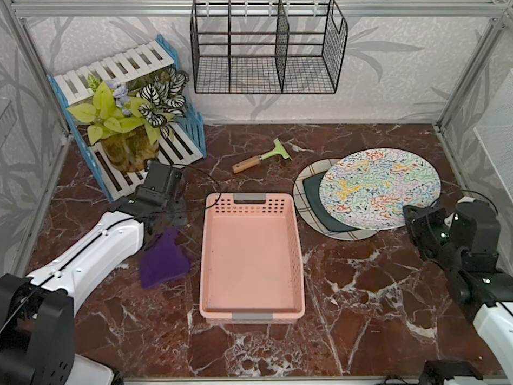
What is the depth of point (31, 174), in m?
1.09
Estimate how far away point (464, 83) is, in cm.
113.1
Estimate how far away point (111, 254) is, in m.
0.55
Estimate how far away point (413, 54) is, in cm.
109.6
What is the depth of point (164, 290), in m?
0.89
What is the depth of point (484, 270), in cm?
61.2
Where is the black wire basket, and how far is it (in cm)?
(236, 46), 107.0 cm
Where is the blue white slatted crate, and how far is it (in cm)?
(67, 85), 92.7 cm
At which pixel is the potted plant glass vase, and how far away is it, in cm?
(127, 119), 93.2 cm
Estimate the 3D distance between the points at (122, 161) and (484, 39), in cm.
100.9
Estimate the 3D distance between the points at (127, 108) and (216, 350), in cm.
57.2
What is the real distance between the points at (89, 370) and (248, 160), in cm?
66.2
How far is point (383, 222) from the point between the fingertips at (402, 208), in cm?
5.3
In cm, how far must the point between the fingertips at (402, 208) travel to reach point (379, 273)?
19.5
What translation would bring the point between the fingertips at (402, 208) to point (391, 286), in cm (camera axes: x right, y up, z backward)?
1.2, -19.0, -8.8
